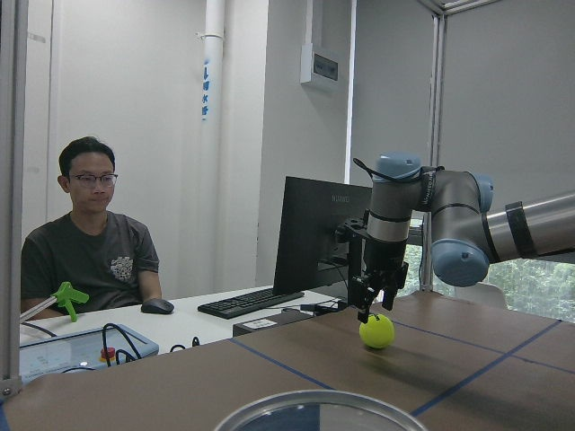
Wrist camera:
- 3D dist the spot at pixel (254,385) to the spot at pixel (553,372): 21.5 in.
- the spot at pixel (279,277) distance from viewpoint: 43.1 in.
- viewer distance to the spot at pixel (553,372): 29.7 in.
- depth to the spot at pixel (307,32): 105.3 in.
